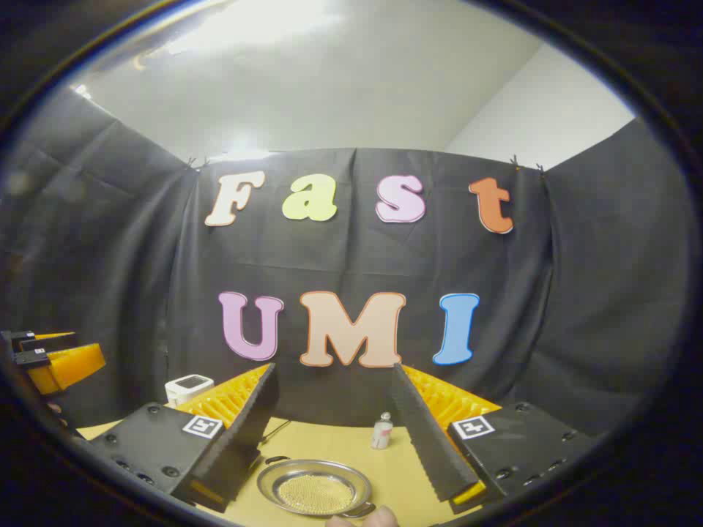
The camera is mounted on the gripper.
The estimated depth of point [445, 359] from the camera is 30.3 inches.
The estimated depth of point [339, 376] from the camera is 30.9 inches.
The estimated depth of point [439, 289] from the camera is 32.4 inches.
